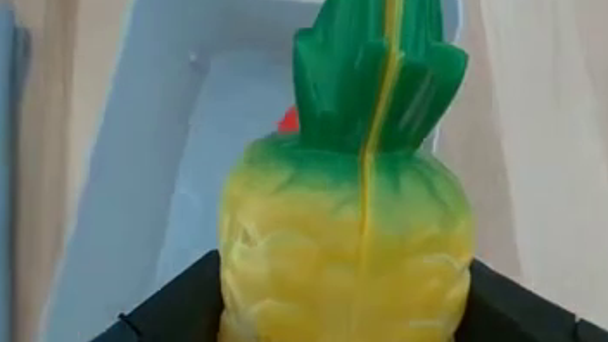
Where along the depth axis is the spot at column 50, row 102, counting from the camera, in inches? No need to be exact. 12 inches
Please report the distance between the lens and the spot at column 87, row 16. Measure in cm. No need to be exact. 31 centimeters
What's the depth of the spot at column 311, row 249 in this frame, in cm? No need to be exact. 8 centimeters
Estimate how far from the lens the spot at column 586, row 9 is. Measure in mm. 274 millimeters
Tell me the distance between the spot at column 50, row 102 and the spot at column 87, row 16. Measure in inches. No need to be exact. 2 inches
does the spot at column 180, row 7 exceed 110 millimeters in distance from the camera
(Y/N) Y
